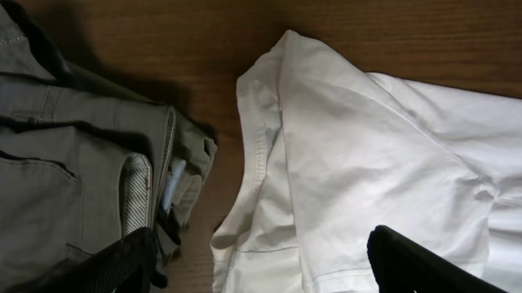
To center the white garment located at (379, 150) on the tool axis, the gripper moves 11.1 cm right and 4.1 cm down.
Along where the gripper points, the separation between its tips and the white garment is 15.3 cm.
